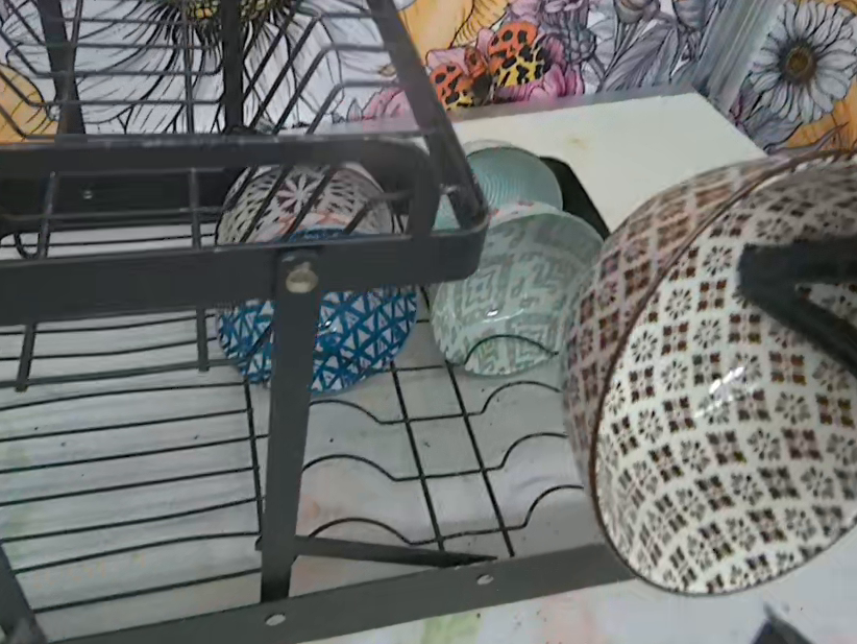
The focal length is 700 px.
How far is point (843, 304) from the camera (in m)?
0.211
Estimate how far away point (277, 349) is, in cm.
19.4
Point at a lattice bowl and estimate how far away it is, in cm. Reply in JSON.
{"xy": [707, 447], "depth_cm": 22.8}
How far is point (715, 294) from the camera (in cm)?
22.4
